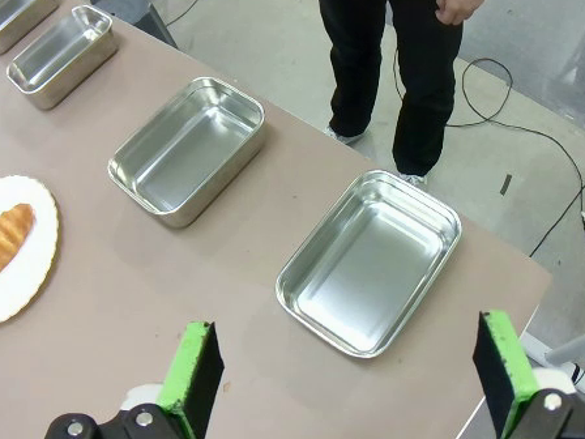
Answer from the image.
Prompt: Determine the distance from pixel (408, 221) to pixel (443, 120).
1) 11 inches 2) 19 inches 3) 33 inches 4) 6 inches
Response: 3

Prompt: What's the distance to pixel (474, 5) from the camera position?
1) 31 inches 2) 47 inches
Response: 1

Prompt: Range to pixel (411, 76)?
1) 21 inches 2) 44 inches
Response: 2

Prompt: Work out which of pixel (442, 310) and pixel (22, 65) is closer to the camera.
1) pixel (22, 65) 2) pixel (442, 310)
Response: 2

